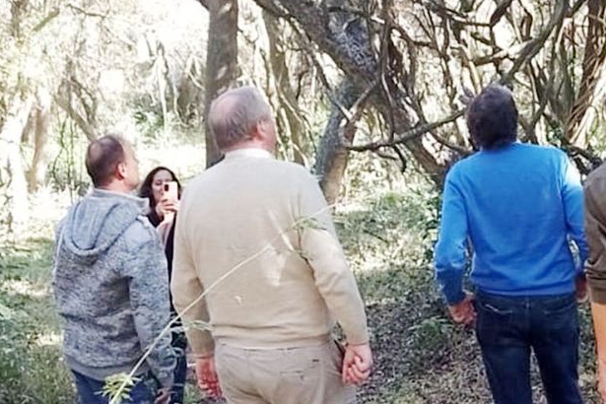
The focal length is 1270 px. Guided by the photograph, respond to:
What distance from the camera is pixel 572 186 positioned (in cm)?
498

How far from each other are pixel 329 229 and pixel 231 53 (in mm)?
12274

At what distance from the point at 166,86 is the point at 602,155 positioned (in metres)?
27.9

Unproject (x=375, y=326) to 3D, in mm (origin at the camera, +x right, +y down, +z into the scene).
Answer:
(574, 977, 9908)

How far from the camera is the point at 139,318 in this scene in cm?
489

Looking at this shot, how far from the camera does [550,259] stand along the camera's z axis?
4934 millimetres

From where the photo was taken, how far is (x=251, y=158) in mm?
4407

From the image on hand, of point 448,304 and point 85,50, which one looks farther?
point 85,50

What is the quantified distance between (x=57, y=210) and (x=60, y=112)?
19.9 feet

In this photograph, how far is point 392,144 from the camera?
859cm

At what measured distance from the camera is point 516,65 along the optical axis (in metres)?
8.13

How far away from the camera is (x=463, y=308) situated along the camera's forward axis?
16.9 ft

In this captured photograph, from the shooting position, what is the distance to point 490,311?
5.05 m

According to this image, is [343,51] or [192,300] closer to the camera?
[192,300]

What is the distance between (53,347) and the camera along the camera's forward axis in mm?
9585

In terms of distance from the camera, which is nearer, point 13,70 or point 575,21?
point 575,21

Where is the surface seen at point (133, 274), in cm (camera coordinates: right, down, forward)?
(-64, 28, 490)

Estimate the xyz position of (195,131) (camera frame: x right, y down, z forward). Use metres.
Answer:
(-2.85, -1.88, 34.18)

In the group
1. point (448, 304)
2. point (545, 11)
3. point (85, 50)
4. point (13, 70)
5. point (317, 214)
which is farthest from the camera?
point (85, 50)

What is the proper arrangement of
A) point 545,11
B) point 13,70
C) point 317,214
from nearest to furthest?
point 317,214
point 545,11
point 13,70

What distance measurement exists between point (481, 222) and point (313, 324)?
38.5 inches

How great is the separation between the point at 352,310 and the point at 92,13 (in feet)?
66.0

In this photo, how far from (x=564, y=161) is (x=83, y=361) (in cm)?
206
